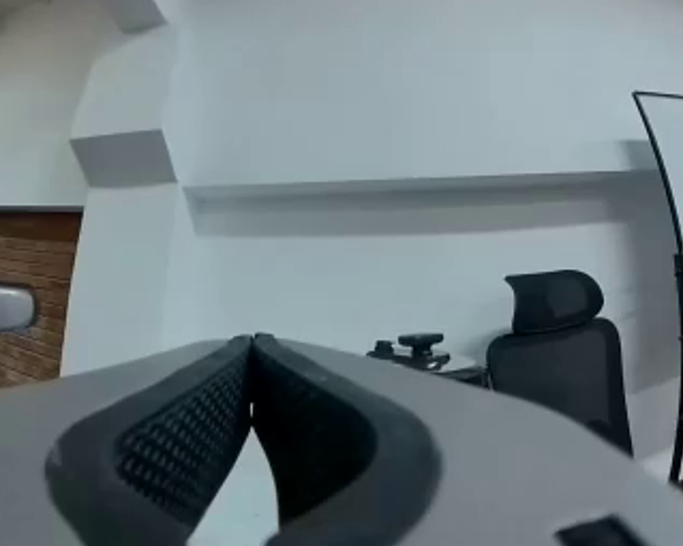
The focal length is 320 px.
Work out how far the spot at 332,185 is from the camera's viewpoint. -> 101.7 cm
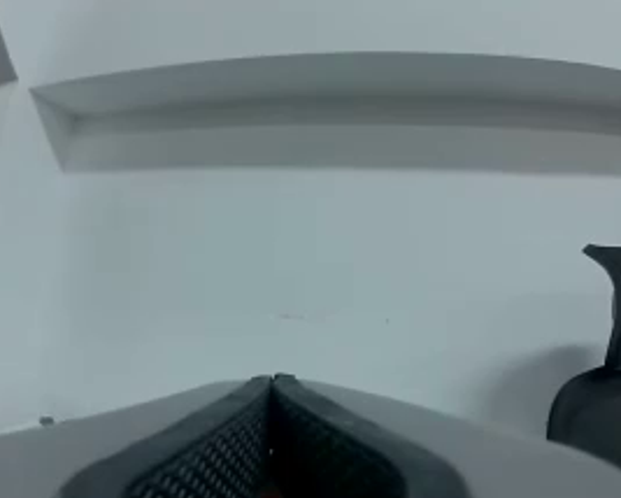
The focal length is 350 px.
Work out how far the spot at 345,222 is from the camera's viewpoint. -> 64.4 cm
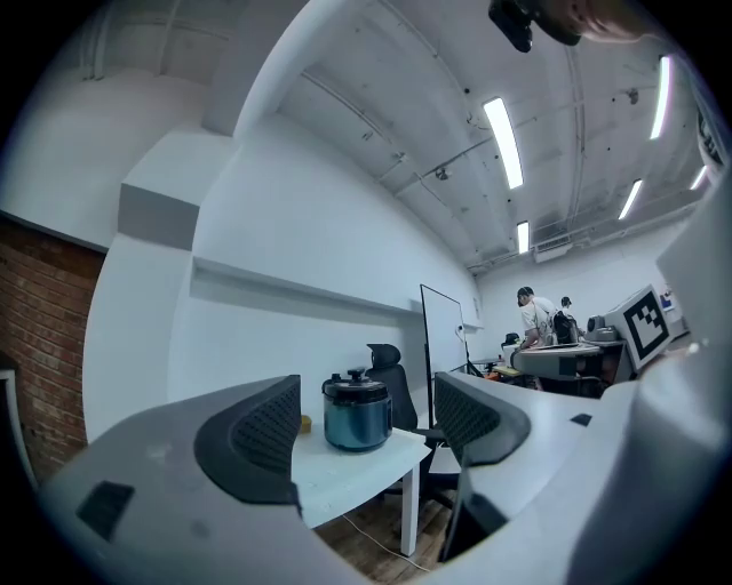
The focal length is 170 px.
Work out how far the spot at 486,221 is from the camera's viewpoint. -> 279.7 cm
